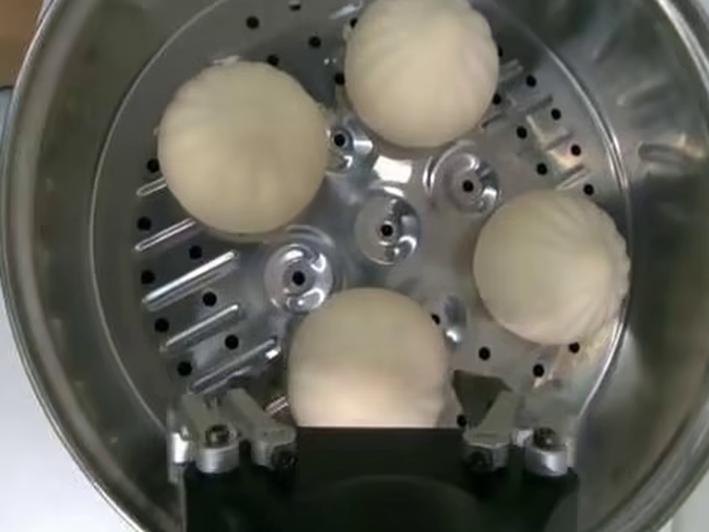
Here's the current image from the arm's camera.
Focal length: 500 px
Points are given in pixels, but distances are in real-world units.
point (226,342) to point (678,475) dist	8.0 inches.
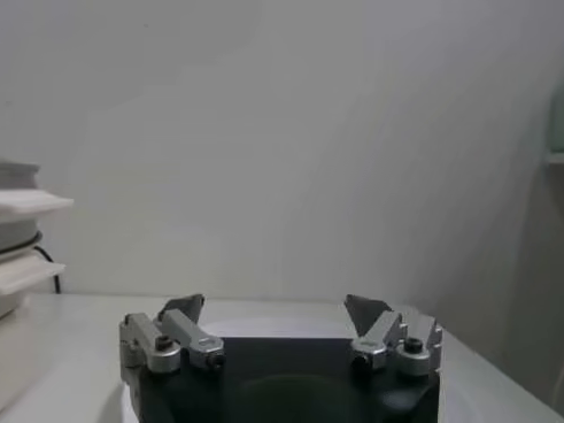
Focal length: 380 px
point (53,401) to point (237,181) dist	16.1 inches.
